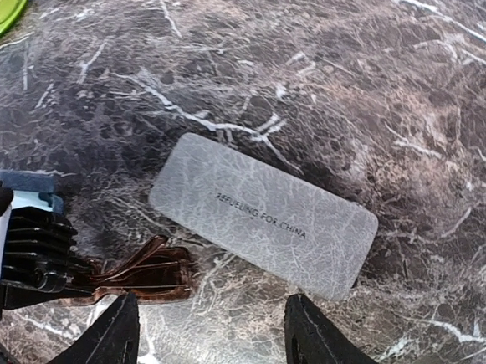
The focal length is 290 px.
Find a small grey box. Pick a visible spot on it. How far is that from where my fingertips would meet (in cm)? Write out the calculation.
Where the fingertips would meet: at (211, 309), depth ≈ 9.4 cm
Small grey box: at (308, 236), depth ≈ 17.6 cm
Forward = object depth - fingertip depth = 17.6 - 9.4 = 8.2 cm
Right of the fingertips ≈ 6.3 cm
Down from the fingertips ≈ -0.5 cm
Distance = √(forward² + right² + down²) = √(8.2² + 6.3² + (-0.5)²) = 10.4 cm
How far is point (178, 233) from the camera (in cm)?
23.3
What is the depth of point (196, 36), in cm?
29.3
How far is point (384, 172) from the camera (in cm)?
20.6
